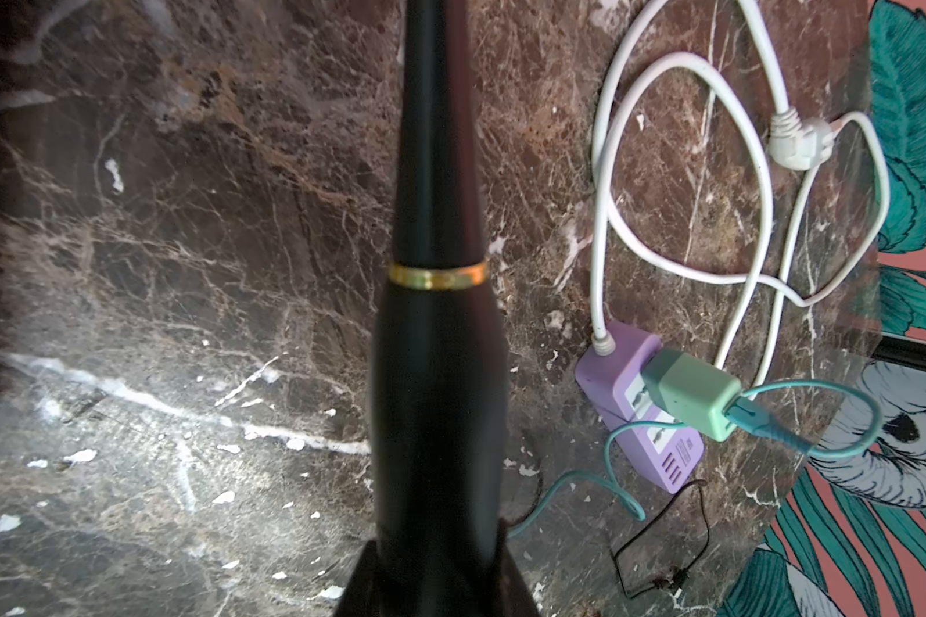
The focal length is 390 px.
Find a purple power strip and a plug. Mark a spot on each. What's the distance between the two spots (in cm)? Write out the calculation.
Purple power strip: pixel (663, 454), depth ≈ 30.0 cm
Plug: pixel (799, 149), depth ≈ 29.7 cm
Offset in the image plane ≈ 24.1 cm
Depth offset = 30.0 - 29.7 = 0.3 cm
Distance = √(offset in the image plane² + depth offset²) = √(24.1² + 0.3²) = 24.1 cm
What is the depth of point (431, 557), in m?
0.061
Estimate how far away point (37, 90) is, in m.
0.115
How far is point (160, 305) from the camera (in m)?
0.143
